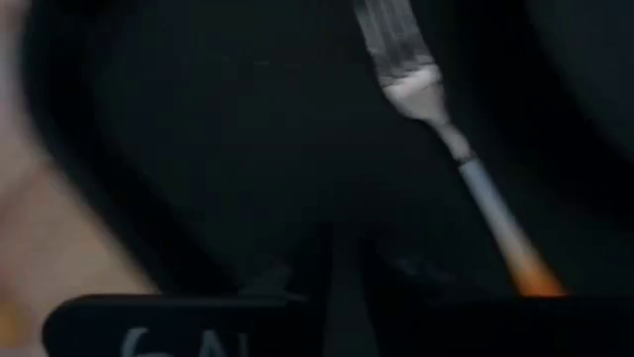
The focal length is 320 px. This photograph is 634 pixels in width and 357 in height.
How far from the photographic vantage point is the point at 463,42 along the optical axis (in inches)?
5.69

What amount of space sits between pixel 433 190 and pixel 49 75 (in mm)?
184

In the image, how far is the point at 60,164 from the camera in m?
0.138

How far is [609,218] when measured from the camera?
0.458 ft

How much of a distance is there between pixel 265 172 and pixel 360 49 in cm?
7.2

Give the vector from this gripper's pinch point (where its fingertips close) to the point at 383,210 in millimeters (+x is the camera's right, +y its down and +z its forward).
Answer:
(20, -6, 39)

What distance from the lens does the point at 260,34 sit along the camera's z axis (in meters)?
0.151

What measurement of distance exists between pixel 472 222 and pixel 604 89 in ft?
0.269

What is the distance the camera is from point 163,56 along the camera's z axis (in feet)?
0.506

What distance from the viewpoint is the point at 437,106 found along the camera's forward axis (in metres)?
0.145

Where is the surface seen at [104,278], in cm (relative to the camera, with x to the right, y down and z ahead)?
(-10.6, 4.8, 15.7)

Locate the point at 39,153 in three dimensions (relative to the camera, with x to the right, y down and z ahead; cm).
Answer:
(-14.0, -1.4, 15.9)

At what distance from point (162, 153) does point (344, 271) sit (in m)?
0.104

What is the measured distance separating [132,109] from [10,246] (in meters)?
0.093

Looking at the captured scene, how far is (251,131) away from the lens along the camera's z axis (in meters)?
0.152

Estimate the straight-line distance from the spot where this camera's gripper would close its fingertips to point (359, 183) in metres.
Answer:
0.044

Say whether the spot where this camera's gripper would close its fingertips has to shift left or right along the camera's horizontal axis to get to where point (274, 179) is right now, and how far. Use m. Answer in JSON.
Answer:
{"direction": "left", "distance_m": 0.031}

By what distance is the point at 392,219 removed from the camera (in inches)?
5.82

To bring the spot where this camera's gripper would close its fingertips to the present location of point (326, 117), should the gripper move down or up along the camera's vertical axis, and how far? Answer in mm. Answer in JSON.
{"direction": "up", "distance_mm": 49}

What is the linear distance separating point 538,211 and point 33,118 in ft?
0.742

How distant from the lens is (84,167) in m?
0.142

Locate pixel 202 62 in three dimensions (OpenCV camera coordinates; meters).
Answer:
(-0.056, -0.057, 0.153)
